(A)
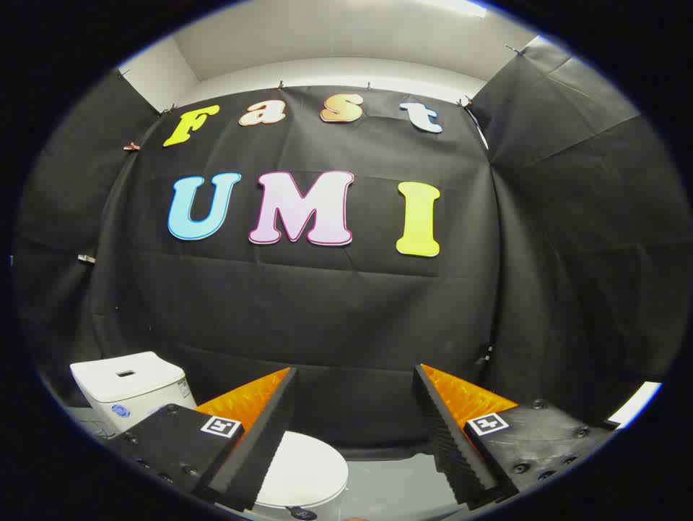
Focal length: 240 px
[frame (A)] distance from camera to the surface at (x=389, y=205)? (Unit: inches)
The surface at (x=389, y=205) is at a depth of 30.8 in.
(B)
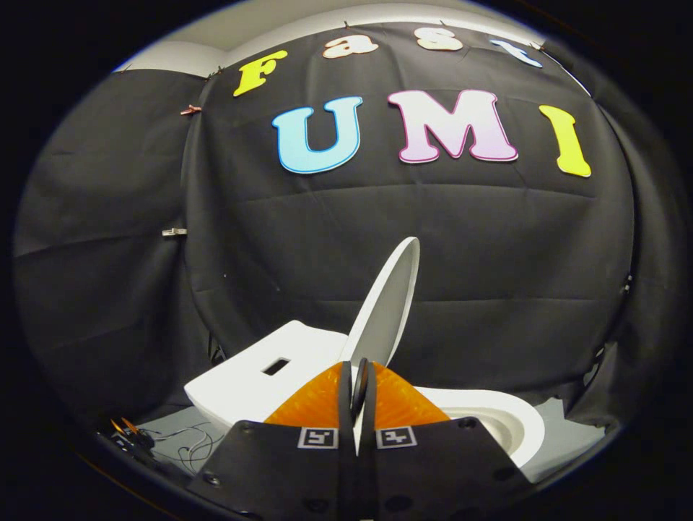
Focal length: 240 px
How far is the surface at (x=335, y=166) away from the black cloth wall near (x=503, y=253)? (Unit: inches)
Straight-line distance, the surface at (x=335, y=166) to the black cloth wall near (x=503, y=253): 23.2 in.
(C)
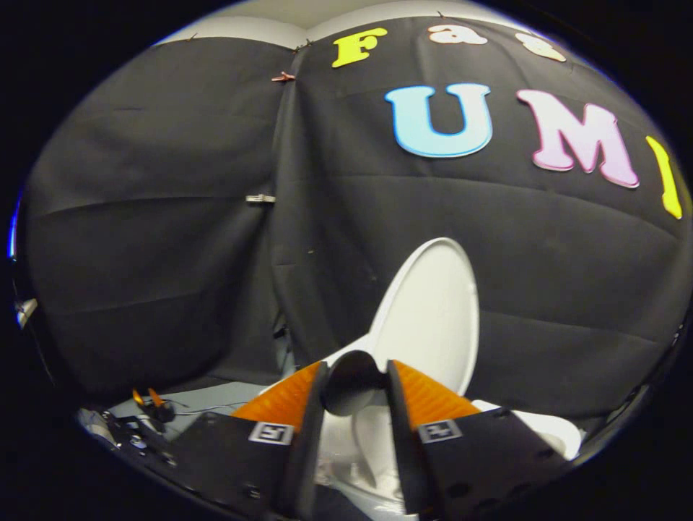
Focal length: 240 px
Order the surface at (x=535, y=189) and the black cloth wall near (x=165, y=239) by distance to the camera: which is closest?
Looking at the surface at (x=535, y=189) and the black cloth wall near (x=165, y=239), what sits nearer the lens is the surface at (x=535, y=189).
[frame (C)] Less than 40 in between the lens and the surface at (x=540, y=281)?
yes
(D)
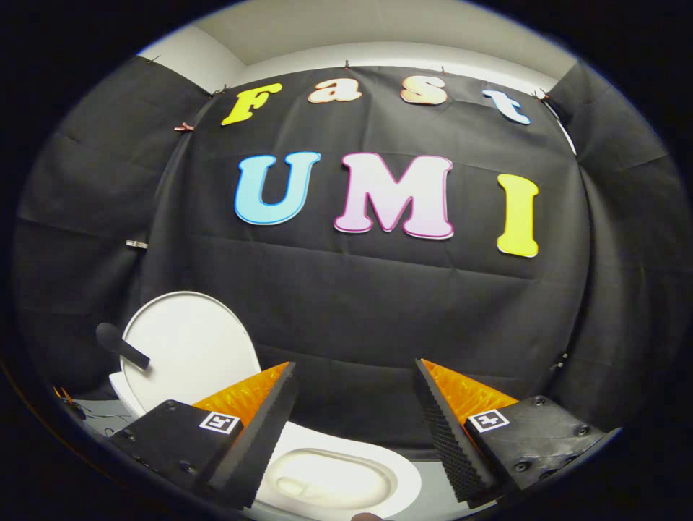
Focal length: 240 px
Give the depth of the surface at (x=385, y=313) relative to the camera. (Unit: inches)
Along the camera's viewing axis, the surface at (x=385, y=313) is 25.5 in out.
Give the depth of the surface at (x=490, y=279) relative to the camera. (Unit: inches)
The surface at (x=490, y=279) appears at a camera distance of 22.9 in.
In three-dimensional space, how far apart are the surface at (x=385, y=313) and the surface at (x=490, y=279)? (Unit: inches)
The distance of the surface at (x=385, y=313) from the surface at (x=490, y=279) is about 12.9 in.
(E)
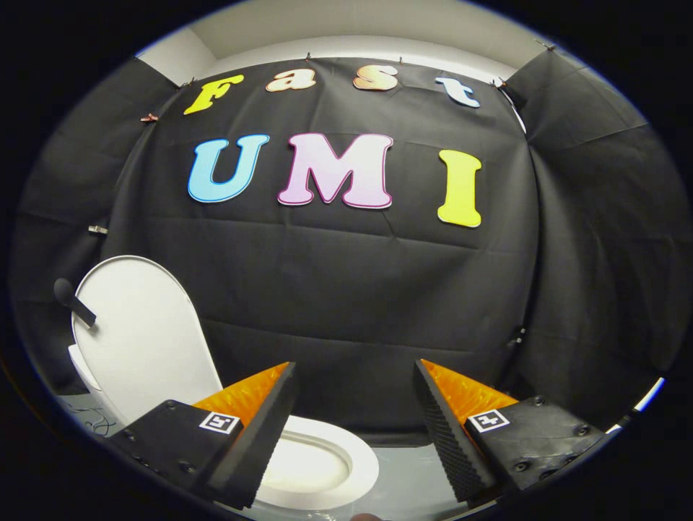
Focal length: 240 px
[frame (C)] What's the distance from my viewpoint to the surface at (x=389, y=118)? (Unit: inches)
From the lens, the surface at (x=389, y=118) is about 26.0 in away.
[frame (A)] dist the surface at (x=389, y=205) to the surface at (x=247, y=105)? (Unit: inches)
Measured point to point, the surface at (x=389, y=205) and the surface at (x=247, y=105) are 40.3 in apart.
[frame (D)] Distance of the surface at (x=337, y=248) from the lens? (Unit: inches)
The z-distance from the camera to the surface at (x=337, y=248) is 27.7 in.
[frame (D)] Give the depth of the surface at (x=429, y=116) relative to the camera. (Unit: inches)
The estimated depth of the surface at (x=429, y=116) from the camera is 27.3 in.
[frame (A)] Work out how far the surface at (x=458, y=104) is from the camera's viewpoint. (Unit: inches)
The estimated depth of the surface at (x=458, y=104) from the camera is 37.1 in.
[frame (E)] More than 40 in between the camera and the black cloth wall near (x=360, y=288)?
no
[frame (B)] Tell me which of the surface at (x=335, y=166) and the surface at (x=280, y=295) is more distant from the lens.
Of the two, the surface at (x=335, y=166) and the surface at (x=280, y=295), the farther is the surface at (x=280, y=295).
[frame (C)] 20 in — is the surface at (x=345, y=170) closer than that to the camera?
no
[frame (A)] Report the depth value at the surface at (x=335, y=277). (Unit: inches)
The surface at (x=335, y=277) lies at roughly 28.8 in from the camera.
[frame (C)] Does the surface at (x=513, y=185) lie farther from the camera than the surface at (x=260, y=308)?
no
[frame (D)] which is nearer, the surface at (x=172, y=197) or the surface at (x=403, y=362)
When the surface at (x=172, y=197) and the surface at (x=403, y=362) are compared by distance to the camera, the closer is the surface at (x=403, y=362).
